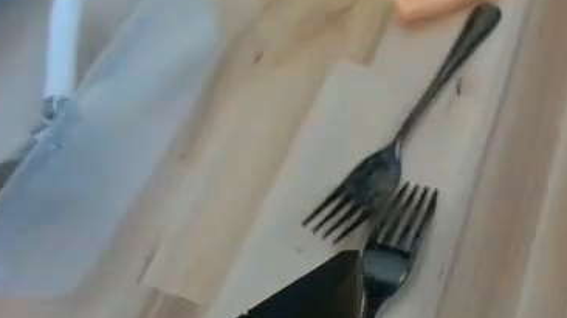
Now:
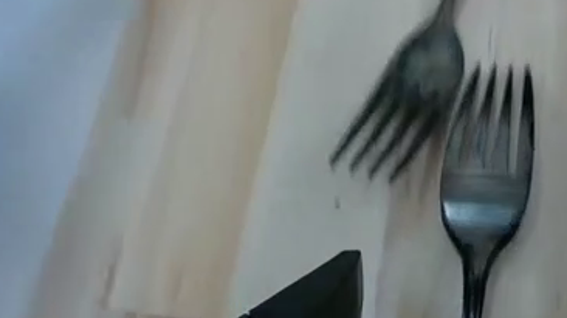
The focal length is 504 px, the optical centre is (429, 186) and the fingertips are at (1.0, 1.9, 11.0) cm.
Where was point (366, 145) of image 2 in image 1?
[326, 217]
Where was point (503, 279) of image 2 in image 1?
out of view
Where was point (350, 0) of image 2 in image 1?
[341, 121]
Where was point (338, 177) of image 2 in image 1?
[304, 234]
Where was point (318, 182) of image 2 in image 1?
[291, 234]
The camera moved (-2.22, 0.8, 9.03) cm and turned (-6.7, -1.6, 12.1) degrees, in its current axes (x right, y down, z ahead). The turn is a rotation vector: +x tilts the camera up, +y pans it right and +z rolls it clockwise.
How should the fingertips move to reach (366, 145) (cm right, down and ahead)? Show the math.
Same point in image 1: (326, 217)
Lens distortion: small
Without the rotation = (326, 217) rotated by (6.7, 1.6, -12.1) degrees = (343, 178)
Parallax in y = 178 - 145 = 33 px
Pixels from centre = 178 - 186 = -8 px
Depth = (focal length * move down - pixels from centre * move ahead) / parallax = (504 * 0.8 - (-8) * 9.03) / 33 = (403.2 - (-72.24)) / 33 = 475.44 / 33 = 14.4 cm
Right of the camera = (x - centre x) * depth / focal length = (366 - 429) * 14.4 / 504 = -1.8 cm
Down from the camera = (y - centre y) * depth / focal length = (145 - 186) * 14.4 / 504 = -1.2 cm
Offset = (right, down, depth) - fingertips = (-1.8, -1.2, 14.4) - (1.0, 1.9, 11.0) = (-2.8, -3.1, 3.4) cm
Is that point where the fingertips would close? no
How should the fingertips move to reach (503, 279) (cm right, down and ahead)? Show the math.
Same point in image 1: out of view, so can't triangulate
Estimated depth ≈ 13.2 cm
Right of the camera = (x - centre x) * depth / focal length = (503 - 429) * 13.2 / 504 = 1.9 cm
Down from the camera = (y - centre y) * depth / focal length = (279 - 186) * 13.2 / 504 = 2.4 cm
Offset = (right, down, depth) - fingertips = (1.9, 2.4, 13.2) - (1.0, 1.9, 11.0) = (0.9, 0.5, 2.2) cm
Is that point where the fingertips would close? no
